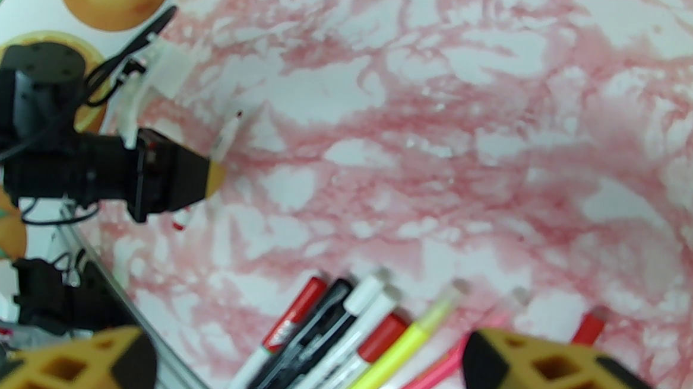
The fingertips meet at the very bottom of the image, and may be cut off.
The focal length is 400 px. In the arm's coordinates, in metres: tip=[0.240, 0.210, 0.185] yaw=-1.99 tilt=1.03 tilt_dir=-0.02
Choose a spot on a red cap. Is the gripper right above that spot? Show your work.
Red cap: pixel (588, 327)
Spot straight below the gripper: (467, 337)
Error right in the image ~ 0.084 m
Error up in the image ~ -0.009 m (measured parallel to the ground, though from here the point appears above the landing spot)
Image right, in the arm's axes = (cos(yaw), sin(yaw)) = (cos(-1.99), sin(-1.99)) = (-0.407, -0.913)
Image up, in the arm's axes = (-sin(yaw), cos(yaw)) = (0.913, -0.407)
Move = error right * image right + error up * image up = 0.084 * (-0.407, -0.913) + (-0.009) * (0.913, -0.407) = (-0.042, -0.073) m
Target = tip + move = (0.240, 0.210) + (-0.042, -0.073) = (0.198, 0.137) m
Distance to move = sqrt((-0.042)**2 + (-0.073)**2) = 0.084 m
Lined up (within 0.02 m)? 0.084 >= 0.02, so no
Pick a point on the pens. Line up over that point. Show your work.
Pens: pixel (339, 348)
Spot straight below the gripper: (467, 337)
Error right in the image ~ -0.091 m
Error up in the image ~ -0.001 m
Image right, in the arm's axes = (cos(yaw), sin(yaw)) = (cos(-1.99), sin(-1.99)) = (-0.407, -0.913)
Image up, in the arm's axes = (-sin(yaw), cos(yaw)) = (0.913, -0.407)
Move = error right * image right + error up * image up = -0.091 * (-0.407, -0.913) + (-0.001) * (0.913, -0.407) = (0.036, 0.083) m
Target = tip + move = (0.240, 0.210) + (0.036, 0.083) = (0.276, 0.293) m
Distance to move = sqrt(0.036**2 + 0.083**2) = 0.090 m
Lined up before the move (within 0.02 m)? 0.090 >= 0.02, so no
